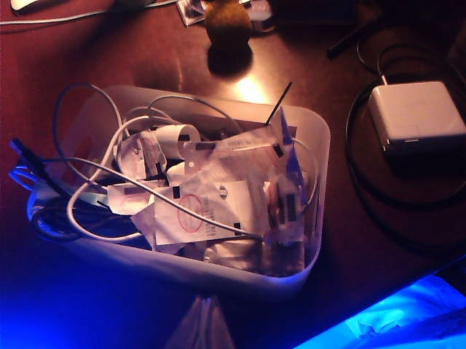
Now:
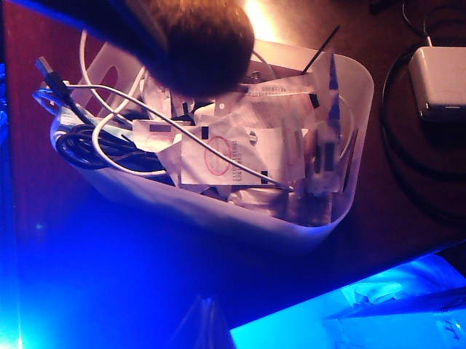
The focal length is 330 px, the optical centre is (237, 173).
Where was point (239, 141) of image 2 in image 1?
[210, 196]
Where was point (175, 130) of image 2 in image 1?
[148, 192]
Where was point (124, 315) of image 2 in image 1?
out of view
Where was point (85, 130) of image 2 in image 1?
[60, 202]
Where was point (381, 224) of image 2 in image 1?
[359, 260]
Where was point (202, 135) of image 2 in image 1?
[174, 195]
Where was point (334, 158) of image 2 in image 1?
[296, 208]
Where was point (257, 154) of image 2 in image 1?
[228, 207]
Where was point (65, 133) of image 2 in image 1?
[41, 207]
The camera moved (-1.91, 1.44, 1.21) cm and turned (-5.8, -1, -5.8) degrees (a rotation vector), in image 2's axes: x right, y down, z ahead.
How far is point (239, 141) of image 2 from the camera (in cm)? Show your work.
In image 1: (210, 196)
Lens distortion: small
With the camera's turn undone = (210, 196) rotated by (5.8, 1, 5.8) degrees = (215, 160)
Disparity in x = 215 - 239 = -24 px
Pixels from centre = 215 - 237 = -22 px
Depth = (focal length * move right - pixels from centre * move ahead) / disparity = (330 * (-1.91) - (-22) * 1.21) / (-24) = (-630.3 - (-26.62)) / (-24) = -603.68 / (-24) = 25.2 cm
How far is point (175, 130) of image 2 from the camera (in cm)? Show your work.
In image 1: (148, 192)
Lens distortion: small
With the camera's turn undone = (148, 192) rotated by (5.8, 1, 5.8) degrees = (154, 150)
Disparity in x = 154 - 175 = -21 px
Pixels from centre = 154 - 237 = -83 px
Depth = (focal length * move right - pixels from centre * move ahead) / disparity = (330 * (-1.91) - (-83) * 1.21) / (-21) = (-630.3 - (-100.43)) / (-21) = -529.87 / (-21) = 25.2 cm
